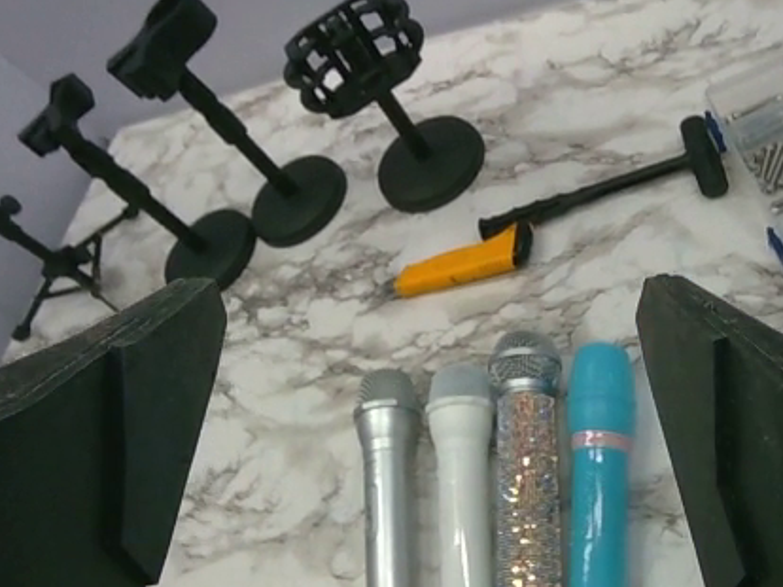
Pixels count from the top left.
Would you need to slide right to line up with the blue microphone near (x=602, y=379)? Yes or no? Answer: Yes.
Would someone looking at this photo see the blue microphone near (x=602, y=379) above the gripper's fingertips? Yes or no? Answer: No.
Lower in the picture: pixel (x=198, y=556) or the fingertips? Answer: Pixel (x=198, y=556) is lower in the picture.
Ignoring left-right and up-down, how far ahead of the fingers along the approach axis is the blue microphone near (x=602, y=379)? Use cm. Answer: About 13.7 cm along the axis.
